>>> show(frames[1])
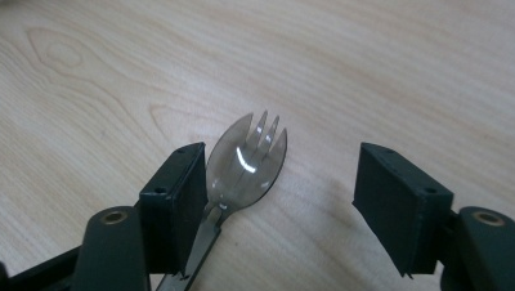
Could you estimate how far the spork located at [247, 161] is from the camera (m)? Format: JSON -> {"estimate_m": 0.129}
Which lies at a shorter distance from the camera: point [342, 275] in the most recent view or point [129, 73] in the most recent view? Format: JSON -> {"estimate": "point [342, 275] in the most recent view"}
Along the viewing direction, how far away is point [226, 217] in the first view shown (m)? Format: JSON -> {"estimate_m": 0.122}
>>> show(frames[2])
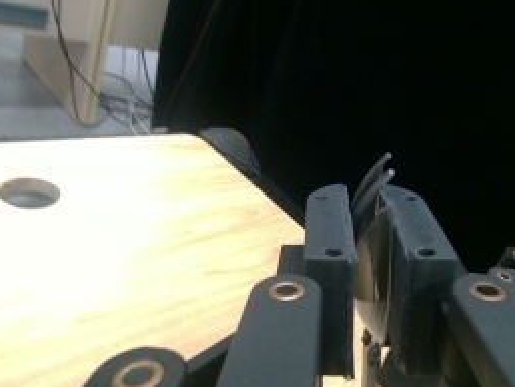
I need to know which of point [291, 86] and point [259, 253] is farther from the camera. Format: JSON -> {"estimate": "point [291, 86]"}
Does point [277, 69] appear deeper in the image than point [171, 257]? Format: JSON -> {"estimate": true}
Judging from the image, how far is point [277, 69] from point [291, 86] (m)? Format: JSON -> {"estimate_m": 0.089}
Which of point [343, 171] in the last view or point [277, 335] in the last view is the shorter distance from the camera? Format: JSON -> {"estimate": "point [277, 335] in the last view"}
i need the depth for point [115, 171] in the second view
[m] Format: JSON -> {"estimate_m": 0.504}
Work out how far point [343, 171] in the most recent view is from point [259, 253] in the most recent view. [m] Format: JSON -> {"estimate_m": 0.903}
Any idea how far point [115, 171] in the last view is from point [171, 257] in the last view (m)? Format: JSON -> {"estimate_m": 0.142}
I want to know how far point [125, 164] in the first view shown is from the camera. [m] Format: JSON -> {"estimate_m": 0.136}
